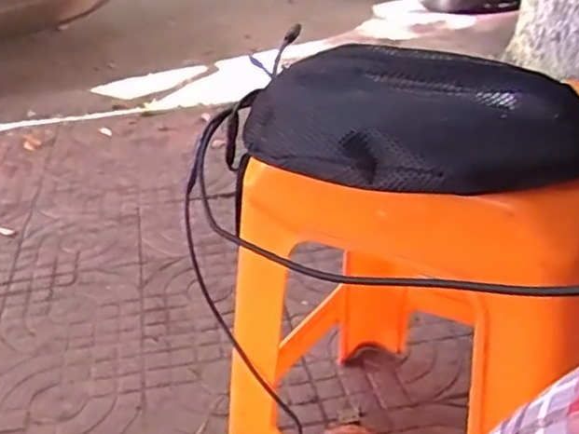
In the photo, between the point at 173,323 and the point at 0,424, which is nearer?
the point at 0,424

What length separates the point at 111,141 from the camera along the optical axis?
200.3 cm

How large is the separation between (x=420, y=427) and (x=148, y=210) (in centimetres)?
85.6

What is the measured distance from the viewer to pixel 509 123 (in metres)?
0.465

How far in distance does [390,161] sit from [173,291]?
2.818 ft

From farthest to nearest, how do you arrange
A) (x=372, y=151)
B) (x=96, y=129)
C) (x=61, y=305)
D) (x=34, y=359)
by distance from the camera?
1. (x=96, y=129)
2. (x=61, y=305)
3. (x=34, y=359)
4. (x=372, y=151)

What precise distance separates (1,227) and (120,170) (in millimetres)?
384

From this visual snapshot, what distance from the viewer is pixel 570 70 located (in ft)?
6.412

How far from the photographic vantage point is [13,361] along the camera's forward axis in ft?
3.488

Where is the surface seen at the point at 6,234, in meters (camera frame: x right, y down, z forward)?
(-0.620, 0.038, 1.458)

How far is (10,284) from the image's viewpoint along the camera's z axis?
1.274 meters

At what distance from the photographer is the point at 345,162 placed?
0.480 m

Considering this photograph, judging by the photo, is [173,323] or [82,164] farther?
[82,164]

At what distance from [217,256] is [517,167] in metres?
0.958

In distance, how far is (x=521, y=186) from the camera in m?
0.464

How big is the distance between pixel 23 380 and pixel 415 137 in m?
0.803

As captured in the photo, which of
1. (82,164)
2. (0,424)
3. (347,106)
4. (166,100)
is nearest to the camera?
(347,106)

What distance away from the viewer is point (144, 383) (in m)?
1.015

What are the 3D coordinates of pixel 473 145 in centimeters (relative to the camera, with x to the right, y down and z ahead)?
(12.3, -4.8, 45.3)

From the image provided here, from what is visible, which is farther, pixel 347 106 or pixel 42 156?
pixel 42 156

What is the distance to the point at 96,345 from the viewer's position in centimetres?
110.2

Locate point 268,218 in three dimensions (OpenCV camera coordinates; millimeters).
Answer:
(-19, 1, 594)

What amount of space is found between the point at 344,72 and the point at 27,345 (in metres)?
0.811
